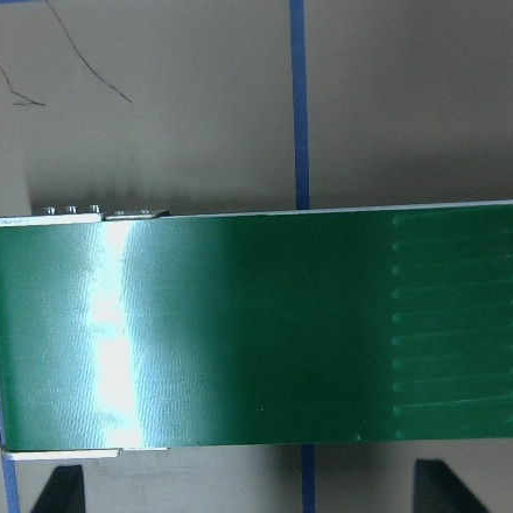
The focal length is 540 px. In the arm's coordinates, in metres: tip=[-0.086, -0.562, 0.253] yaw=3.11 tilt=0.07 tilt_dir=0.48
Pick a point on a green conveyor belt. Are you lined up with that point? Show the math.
Green conveyor belt: pixel (413, 323)
Going straight down, the gripper lands at: (238, 330)
Error right in the image ≈ 0.110 m
Error up in the image ≈ 0.004 m
Image right, in the arm's axes = (cos(yaw), sin(yaw)) = (cos(3.11), sin(3.11)) = (-1.000, 0.032)
Image up, in the arm's axes = (-sin(yaw), cos(yaw)) = (-0.032, -1.000)
Move = error right × image right + error up × image up = 0.110 × (-1.000, 0.032) + 0.004 × (-0.032, -1.000) = (-0.110, 0.000) m
Goal = tip + move = (-0.086, -0.562) + (-0.110, 0.000) = (-0.196, -0.562) m
Length of the move = √((-0.110)² + 0.000²) = 0.110 m
Lined up (within 0.02 m)? 0.110 ≥ 0.02, so no
